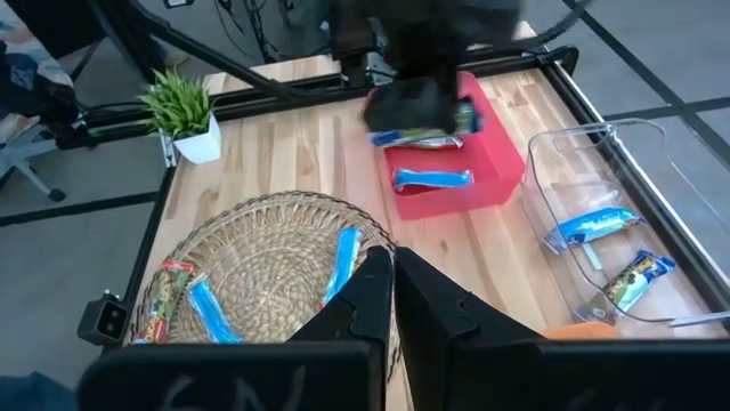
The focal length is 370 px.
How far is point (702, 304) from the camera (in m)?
0.422
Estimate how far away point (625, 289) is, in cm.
42.0
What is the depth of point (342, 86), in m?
0.745
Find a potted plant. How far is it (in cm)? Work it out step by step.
Location: (184, 121)
Endpoints: (166, 73), (195, 162)
Size in the image = √((195 - 166)² + (162 - 73)²) = 94 px
Physical size ≈ 15.7 cm
Depth = focal length × physical size / size in the image = 370 × 15.7 / 94 = 61.8 cm
